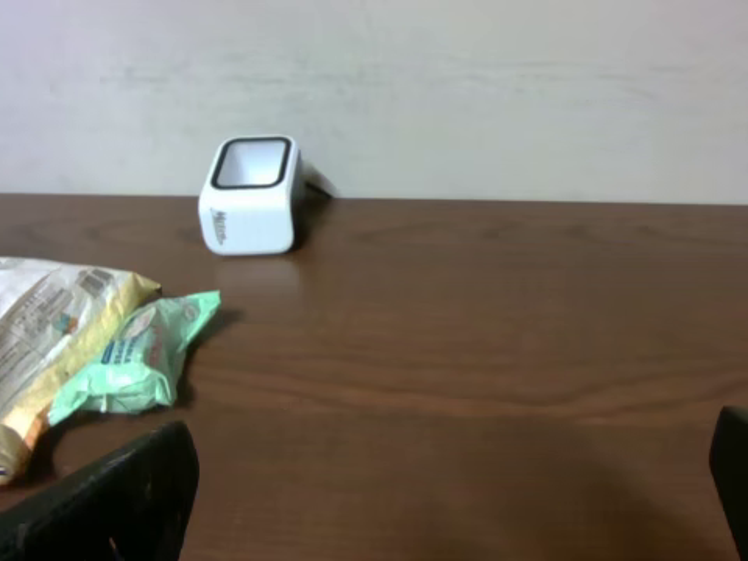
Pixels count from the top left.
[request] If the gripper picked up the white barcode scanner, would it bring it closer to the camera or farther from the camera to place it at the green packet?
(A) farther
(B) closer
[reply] B
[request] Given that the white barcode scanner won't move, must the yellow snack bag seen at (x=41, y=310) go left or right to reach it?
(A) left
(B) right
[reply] B
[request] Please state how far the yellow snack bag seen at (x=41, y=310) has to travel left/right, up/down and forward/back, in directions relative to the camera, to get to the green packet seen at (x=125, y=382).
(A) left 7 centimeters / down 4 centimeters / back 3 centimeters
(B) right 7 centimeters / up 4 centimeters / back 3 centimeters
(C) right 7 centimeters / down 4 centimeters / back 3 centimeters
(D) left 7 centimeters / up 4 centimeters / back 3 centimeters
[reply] C
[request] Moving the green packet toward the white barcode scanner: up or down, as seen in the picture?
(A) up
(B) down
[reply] A
